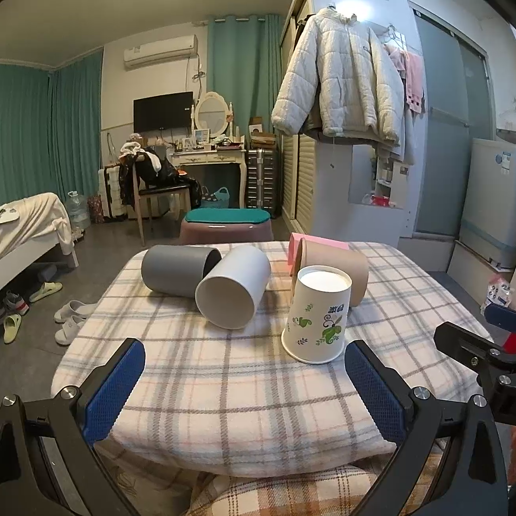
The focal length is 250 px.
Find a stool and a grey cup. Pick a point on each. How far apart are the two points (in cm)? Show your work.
Stool: at (203, 224), depth ≈ 80.9 cm
Grey cup: at (170, 269), depth ≈ 31.1 cm
Offset in the image plane ≈ 16.1 cm
Depth offset = 80.9 - 31.1 = 49.8 cm
Distance = √(offset in the image plane² + depth offset²) = √(16.1² + 49.8²) = 52.3 cm
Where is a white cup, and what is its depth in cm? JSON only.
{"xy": [316, 323], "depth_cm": 21.6}
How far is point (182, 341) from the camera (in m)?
0.26
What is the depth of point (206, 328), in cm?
28.3
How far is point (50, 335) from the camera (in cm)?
89.5
